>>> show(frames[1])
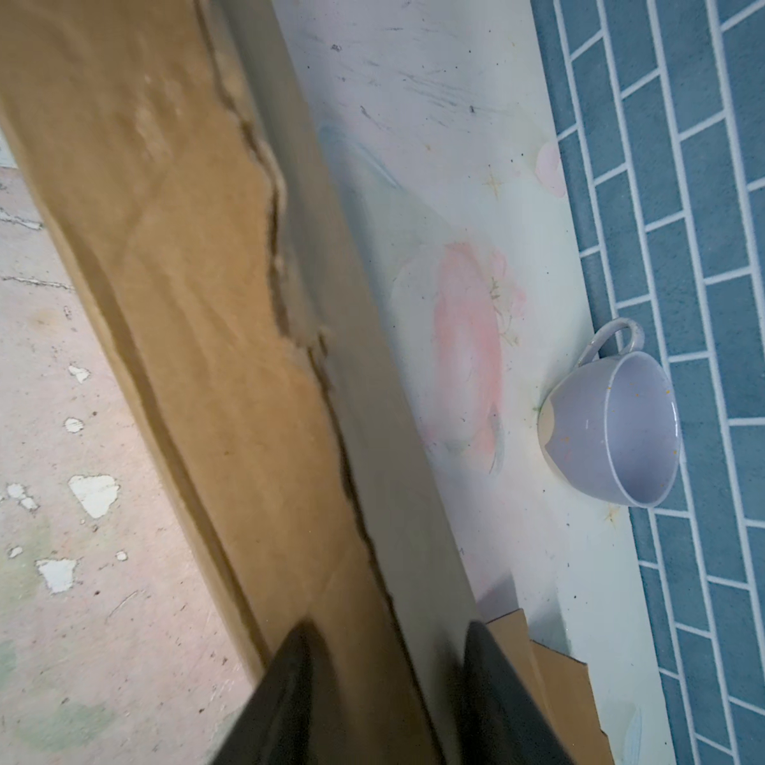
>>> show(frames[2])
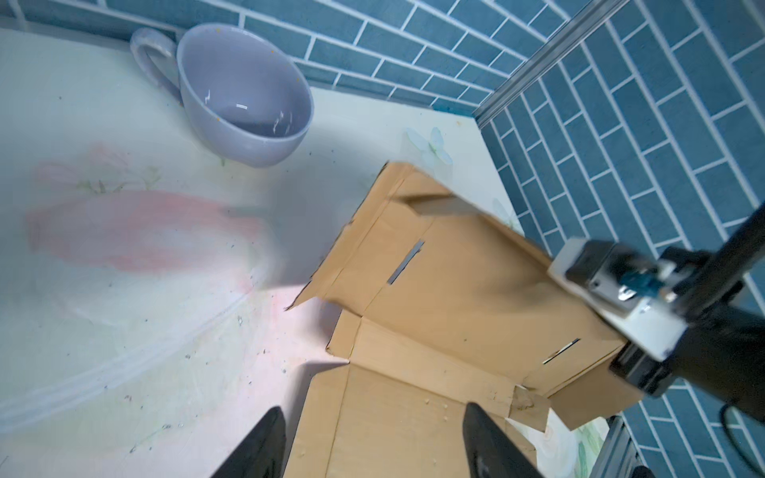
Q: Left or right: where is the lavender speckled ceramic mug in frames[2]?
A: left
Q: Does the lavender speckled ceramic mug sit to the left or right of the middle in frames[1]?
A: right
